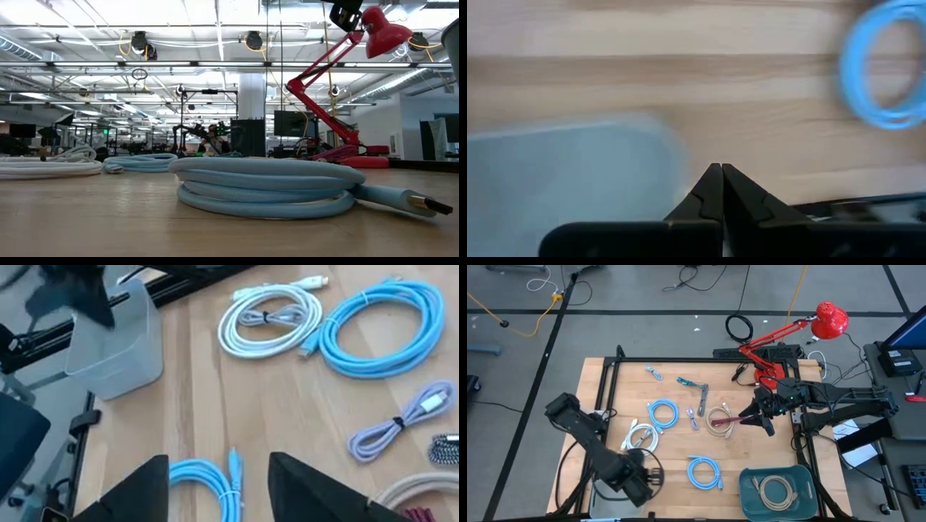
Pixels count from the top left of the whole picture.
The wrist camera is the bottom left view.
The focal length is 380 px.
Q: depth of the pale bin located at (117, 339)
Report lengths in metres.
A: About 0.664 metres.
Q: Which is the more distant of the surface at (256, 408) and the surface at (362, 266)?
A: The surface at (362, 266) is further.
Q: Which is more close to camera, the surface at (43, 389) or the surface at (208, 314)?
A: The surface at (208, 314).
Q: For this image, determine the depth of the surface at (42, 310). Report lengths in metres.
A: It's roughly 0.355 metres from the lens.
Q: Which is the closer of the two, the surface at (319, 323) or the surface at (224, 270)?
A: The surface at (319, 323), it seems.
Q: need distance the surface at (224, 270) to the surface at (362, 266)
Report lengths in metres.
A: Approximately 0.230 metres.
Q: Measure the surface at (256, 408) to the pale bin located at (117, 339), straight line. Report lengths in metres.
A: Approximately 0.323 metres.
